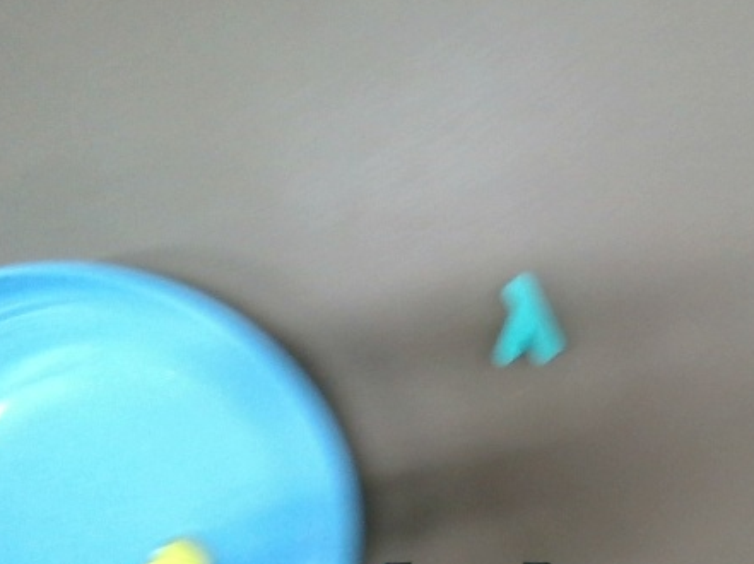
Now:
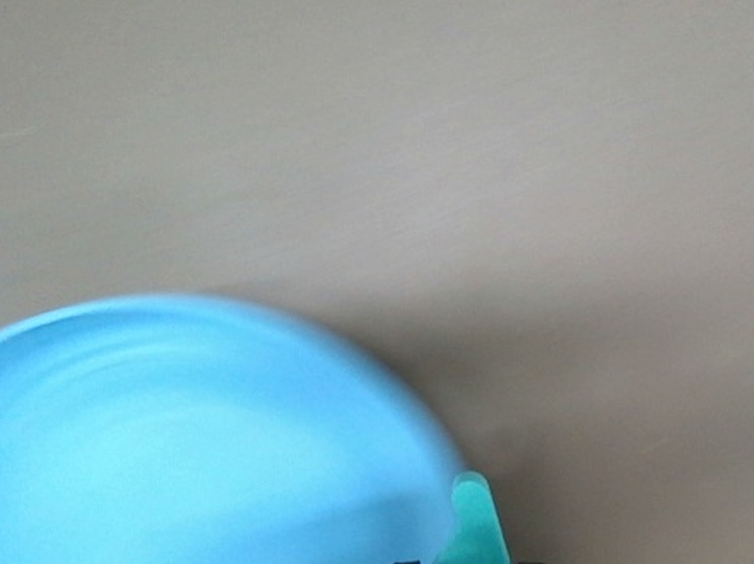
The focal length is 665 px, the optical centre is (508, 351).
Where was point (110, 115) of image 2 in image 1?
[10, 103]
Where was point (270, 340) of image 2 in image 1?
[159, 303]
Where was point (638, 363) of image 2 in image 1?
[504, 320]
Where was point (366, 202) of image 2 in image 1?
[246, 177]
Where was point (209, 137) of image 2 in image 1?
[101, 122]
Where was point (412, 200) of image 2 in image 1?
[288, 175]
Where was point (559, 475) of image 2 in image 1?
[435, 424]
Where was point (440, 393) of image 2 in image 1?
[321, 350]
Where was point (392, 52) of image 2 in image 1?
[263, 39]
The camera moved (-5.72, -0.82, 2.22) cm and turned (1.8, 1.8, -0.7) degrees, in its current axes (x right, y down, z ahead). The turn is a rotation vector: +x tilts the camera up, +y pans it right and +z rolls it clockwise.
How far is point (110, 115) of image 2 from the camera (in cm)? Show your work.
Same point in image 1: (10, 103)
Lens distortion: small
Without the rotation = (10, 103) rotated by (-1.8, -1.8, 0.7) degrees = (-14, 115)
Disparity in x = -14 - 110 = -124 px
Pixels from centre = -14 - 508 = -522 px
Depth = (focal length * move right - pixels from centre * move ahead) / disparity = (665 * (-5.72) - (-522) * 2.22) / (-124) = (-3803.8 - (-1158.84)) / (-124) = -2644.96 / (-124) = 21.3 cm
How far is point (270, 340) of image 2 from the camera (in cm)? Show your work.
Same point in image 1: (159, 303)
Lens distortion: small
Without the rotation = (159, 303) rotated by (-1.8, -1.8, 0.7) degrees = (133, 319)
Disparity in x = 133 - 270 = -137 px
Pixels from centre = 133 - 508 = -375 px
Depth = (focal length * move right - pixels from centre * move ahead) / disparity = (665 * (-5.72) - (-375) * 2.22) / (-137) = (-3803.8 - (-832.5)) / (-137) = -2971.3 / (-137) = 21.7 cm
